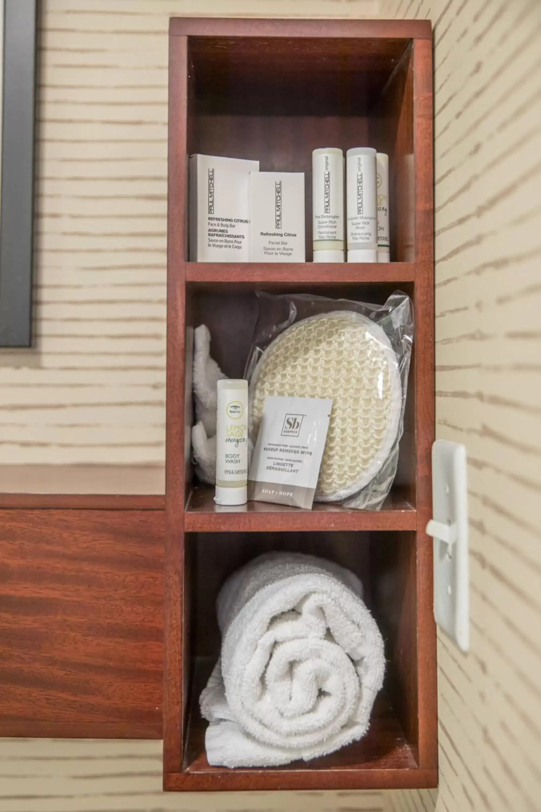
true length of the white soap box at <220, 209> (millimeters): 67
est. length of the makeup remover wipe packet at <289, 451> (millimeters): 67
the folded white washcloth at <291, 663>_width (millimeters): 97
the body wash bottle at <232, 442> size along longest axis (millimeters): 75
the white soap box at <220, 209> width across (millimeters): 38
